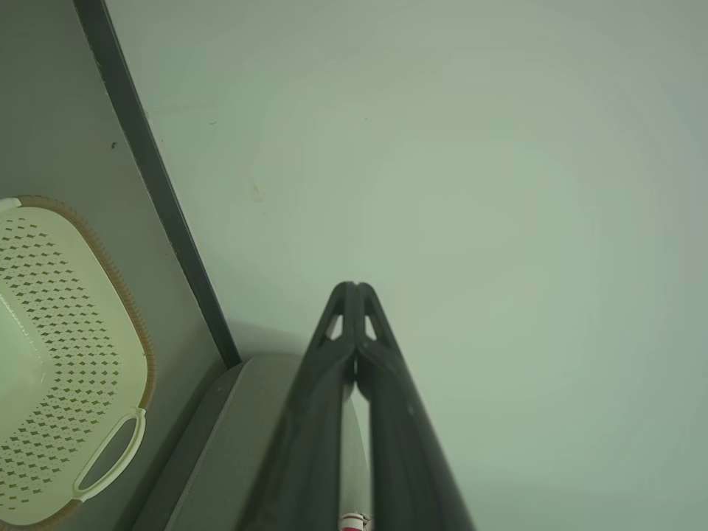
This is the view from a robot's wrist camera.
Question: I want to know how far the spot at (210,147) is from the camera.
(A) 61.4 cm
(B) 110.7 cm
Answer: A

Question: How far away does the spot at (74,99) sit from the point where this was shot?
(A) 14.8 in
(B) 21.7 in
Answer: B

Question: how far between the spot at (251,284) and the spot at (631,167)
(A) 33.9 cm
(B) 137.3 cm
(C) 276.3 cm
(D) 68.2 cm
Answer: D

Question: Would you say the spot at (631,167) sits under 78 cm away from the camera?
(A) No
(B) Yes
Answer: B

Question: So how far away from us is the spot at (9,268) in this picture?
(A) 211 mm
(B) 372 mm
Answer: B

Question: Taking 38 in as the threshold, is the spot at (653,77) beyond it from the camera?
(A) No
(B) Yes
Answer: A

